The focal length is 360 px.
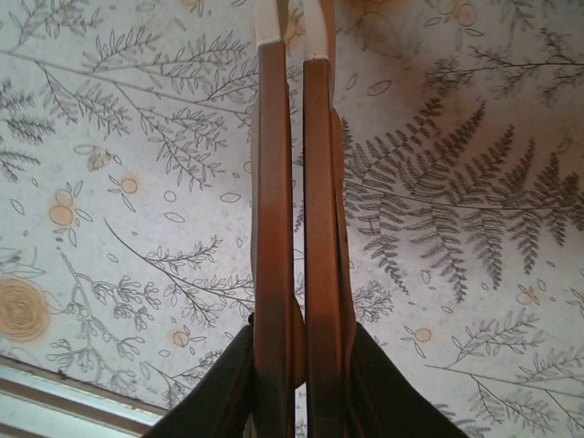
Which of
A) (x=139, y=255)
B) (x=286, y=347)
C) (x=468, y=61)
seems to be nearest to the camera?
(x=286, y=347)

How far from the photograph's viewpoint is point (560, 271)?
18.2 centimetres

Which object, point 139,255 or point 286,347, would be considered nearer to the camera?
point 286,347

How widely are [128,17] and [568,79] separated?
8.27 inches

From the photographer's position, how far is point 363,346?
77 mm

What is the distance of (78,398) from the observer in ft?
0.678

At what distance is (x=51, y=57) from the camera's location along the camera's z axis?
17.4 centimetres

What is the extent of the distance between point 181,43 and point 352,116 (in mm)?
90

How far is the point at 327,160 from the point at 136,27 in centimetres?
14.1

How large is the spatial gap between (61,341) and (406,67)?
0.783ft

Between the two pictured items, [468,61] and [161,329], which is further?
[161,329]

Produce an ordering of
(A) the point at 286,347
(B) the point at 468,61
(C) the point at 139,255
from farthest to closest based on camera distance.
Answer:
(C) the point at 139,255
(B) the point at 468,61
(A) the point at 286,347

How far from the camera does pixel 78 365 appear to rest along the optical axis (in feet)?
0.678

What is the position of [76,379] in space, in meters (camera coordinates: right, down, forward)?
(-0.129, 0.093, 0.209)

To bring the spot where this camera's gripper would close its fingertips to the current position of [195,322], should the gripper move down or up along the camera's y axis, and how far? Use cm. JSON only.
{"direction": "down", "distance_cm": 2.4}

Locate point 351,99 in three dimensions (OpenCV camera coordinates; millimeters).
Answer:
(28, -59, 171)

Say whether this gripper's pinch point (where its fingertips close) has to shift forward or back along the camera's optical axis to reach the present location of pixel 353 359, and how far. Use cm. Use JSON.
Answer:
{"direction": "back", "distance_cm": 2.1}

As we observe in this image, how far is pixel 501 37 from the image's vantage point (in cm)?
16.2

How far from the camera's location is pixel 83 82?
0.575ft

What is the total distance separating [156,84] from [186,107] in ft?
0.060

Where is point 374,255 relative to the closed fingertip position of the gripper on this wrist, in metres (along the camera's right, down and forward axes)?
(0.040, -0.015, 0.089)

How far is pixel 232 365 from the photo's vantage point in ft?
0.230

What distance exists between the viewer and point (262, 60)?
0.092 metres

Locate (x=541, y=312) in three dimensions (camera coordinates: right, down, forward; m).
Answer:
(0.132, 0.048, 0.187)

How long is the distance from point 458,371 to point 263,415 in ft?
0.535

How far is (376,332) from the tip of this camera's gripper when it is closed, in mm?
110
